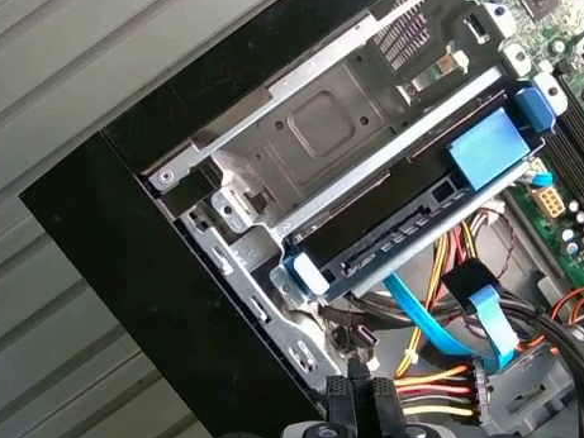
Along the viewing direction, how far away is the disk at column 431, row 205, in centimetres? about 18.9 cm
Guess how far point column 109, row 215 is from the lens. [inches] about 6.7 in
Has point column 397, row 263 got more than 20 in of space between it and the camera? no
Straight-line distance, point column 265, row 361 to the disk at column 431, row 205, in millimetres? about 84 mm
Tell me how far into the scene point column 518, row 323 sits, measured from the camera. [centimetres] about 30.3 cm
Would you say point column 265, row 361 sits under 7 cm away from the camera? no
